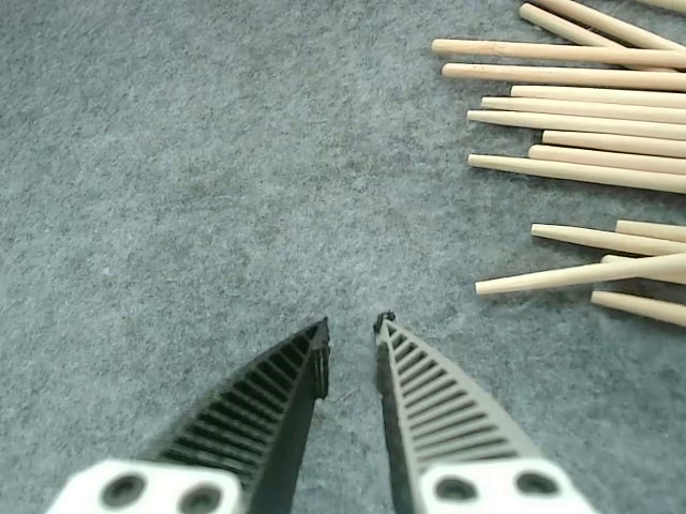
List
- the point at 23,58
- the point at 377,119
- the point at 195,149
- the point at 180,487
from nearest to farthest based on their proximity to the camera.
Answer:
1. the point at 180,487
2. the point at 377,119
3. the point at 195,149
4. the point at 23,58

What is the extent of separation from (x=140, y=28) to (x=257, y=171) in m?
0.15

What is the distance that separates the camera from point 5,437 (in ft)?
0.68

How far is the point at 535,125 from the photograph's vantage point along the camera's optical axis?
180 millimetres

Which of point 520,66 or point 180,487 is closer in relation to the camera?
point 180,487

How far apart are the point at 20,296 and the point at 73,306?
1.43 inches

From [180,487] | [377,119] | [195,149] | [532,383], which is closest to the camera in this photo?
[180,487]

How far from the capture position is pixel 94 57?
296 millimetres

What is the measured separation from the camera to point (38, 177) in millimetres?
269

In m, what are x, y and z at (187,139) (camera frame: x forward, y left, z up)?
(0.241, 0.077, 0.058)

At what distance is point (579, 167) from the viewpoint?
0.17 m

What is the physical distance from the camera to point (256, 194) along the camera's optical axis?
21.3 centimetres

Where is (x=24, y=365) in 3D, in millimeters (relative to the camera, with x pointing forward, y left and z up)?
(220, 144, -50)

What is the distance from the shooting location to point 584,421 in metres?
0.14

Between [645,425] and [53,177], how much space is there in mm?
289

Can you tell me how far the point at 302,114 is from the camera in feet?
0.73

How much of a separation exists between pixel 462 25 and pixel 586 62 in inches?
2.23

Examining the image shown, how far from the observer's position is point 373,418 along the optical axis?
0.528 feet

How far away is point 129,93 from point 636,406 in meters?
0.28

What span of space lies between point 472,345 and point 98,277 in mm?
171

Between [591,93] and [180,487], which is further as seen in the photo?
[591,93]

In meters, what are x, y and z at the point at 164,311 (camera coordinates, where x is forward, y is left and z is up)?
(0.206, 0.076, -0.024)

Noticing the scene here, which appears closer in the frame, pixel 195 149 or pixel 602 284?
pixel 602 284
